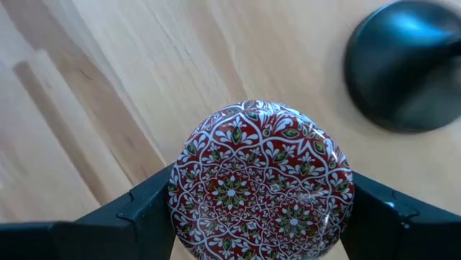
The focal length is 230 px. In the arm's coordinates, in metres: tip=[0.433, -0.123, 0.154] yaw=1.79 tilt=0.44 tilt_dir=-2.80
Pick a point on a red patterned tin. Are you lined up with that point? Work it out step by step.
Red patterned tin: at (261, 183)
Going straight down, the gripper lands at: (257, 170)
Offset right in the picture ≈ -0.001 m
Offset up in the picture ≈ 0.000 m
Picture right, in the arm's axes = (cos(yaw), sin(yaw)) = (cos(1.79), sin(1.79)) = (-0.217, 0.976)
Picture up, in the arm's axes = (-sin(yaw), cos(yaw)) = (-0.976, -0.217)
Move = offset right · picture right + offset up · picture up = -0.001 · (-0.217, 0.976) + 0.000 · (-0.976, -0.217) = (0.000, -0.001) m
Target = tip + move = (0.433, -0.123) + (0.000, -0.001) = (0.433, -0.124) m
Distance to move = √(0.000² + (-0.001)²) = 0.001 m
Lined up (within 0.02 m)? 0.001 < 0.02, so yes
